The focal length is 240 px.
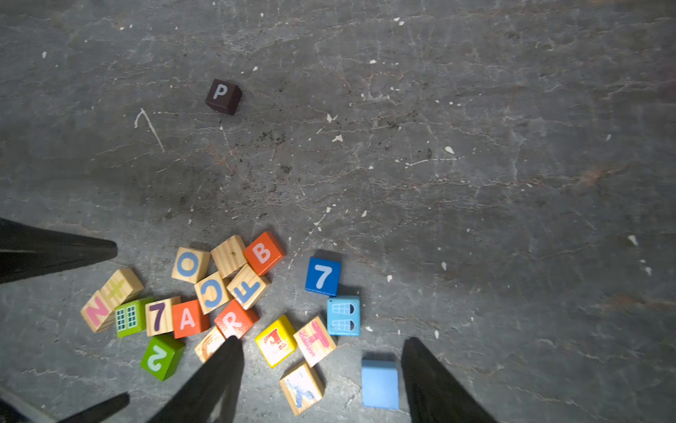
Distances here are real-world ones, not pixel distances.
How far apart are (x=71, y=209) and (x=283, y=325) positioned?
0.30 metres

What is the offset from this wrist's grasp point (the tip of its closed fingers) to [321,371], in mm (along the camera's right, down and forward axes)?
(-5, 88, 126)

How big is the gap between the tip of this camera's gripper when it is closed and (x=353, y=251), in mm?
140

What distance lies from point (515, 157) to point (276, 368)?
294 mm

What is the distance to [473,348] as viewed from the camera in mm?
205

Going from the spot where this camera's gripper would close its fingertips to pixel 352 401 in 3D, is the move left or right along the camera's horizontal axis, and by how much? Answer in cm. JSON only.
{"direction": "right", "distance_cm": 2.4}

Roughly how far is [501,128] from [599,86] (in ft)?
0.30

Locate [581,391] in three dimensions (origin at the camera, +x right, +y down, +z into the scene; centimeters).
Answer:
(20.5, 13.4, 18.9)

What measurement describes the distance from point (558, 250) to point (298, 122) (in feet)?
0.89

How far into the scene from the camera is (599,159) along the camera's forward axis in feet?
0.69

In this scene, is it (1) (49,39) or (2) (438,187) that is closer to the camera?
(2) (438,187)

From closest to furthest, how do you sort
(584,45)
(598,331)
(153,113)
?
(598,331), (584,45), (153,113)

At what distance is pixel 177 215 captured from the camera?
268 mm

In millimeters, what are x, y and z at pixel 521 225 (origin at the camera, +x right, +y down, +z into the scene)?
(178, 12, 214)

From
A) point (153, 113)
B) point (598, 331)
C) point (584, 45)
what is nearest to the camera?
point (598, 331)

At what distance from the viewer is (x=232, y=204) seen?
0.852 ft

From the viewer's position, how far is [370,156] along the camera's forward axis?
24.4 cm

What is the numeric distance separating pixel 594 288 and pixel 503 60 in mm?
211

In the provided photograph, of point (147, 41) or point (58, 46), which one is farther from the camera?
point (58, 46)

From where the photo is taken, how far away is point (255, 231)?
251 mm

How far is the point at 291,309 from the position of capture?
0.23 meters

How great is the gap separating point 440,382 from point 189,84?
1.172 ft

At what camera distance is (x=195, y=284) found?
0.781 ft

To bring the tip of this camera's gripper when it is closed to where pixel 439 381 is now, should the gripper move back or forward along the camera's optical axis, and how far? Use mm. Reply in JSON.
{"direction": "back", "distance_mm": 27}

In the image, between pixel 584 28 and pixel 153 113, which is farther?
pixel 153 113

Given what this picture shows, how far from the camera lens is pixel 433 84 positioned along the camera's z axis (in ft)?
0.81

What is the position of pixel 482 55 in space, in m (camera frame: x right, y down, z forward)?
(0.162, -0.149, 0.242)
